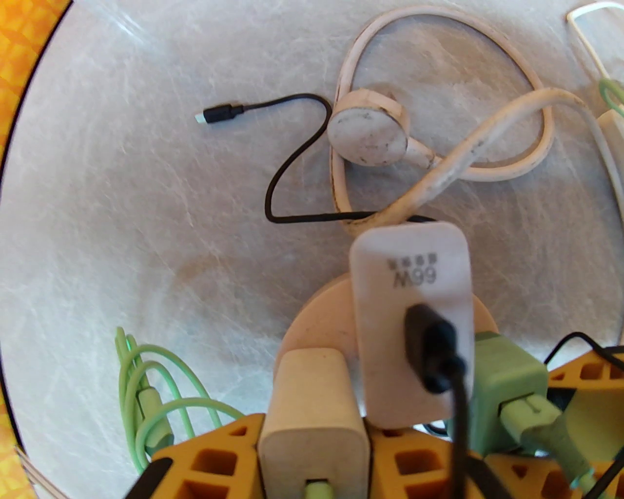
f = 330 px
Looking at this photo, what's the depth of the round white socket at pixel (x=319, y=312)? No need to be exact.
=> about 11 cm
Depth estimate for the cream plug at pixel (x=312, y=385), please. No need to be exact.
=> about 8 cm
Estimate the camera's range to the big white plug at pixel (x=414, y=293). No need to be exact.
=> about 7 cm
What's the distance between the round white socket at pixel (x=319, y=312) and the spot at pixel (x=423, y=334)? No need to be exact.
=> about 5 cm
Does the camera see the spot at pixel (x=385, y=159) from a shorter distance than the spot at pixel (x=106, y=351)? Reply YES or NO.
=> YES
Determine whether the spot at pixel (x=335, y=466) is positioned farther from the camera than the spot at pixel (x=314, y=373). Reply YES or NO.
=> NO
